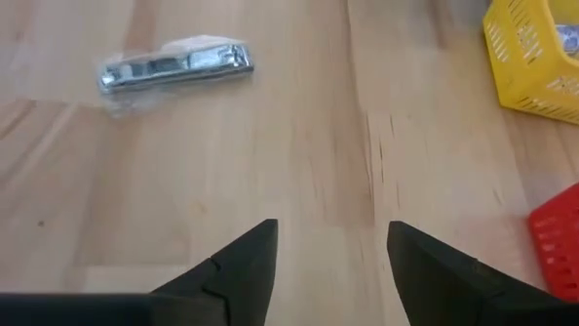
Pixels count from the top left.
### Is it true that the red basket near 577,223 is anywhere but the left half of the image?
yes

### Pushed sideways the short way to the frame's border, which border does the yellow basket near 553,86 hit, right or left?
right

